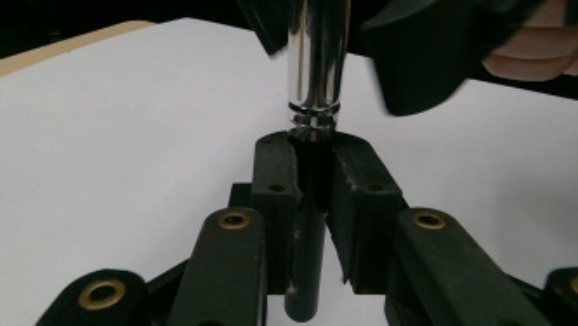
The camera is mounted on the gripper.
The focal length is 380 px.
Q1. Range to the ferrule at x=315, y=52?
A1. 0.082 m.

Q2. Check whether the surface at x=398, y=274 lies at a greater depth than the surface at x=315, y=198. (Y/N)
A2. N.

Q3. Camera-to-surface at x=9, y=179 range?
A3. 0.230 m.

Q4. Estimate the distance from the camera to the surface at x=434, y=231.
A4. 0.071 m.

Q5. Need depth of the surface at x=141, y=115 from the camera.
A5. 0.305 m.

Q6. If you stretched a string from the surface at x=141, y=115 straight to the ferrule at x=315, y=52, how long would it be?
A6. 0.257 m.

Q7. Give me the range from the camera to the surface at x=254, y=198.
A7. 0.078 m.

Q8. Say how far the surface at x=315, y=198 is from the surface at x=434, y=231.
A8. 0.037 m.

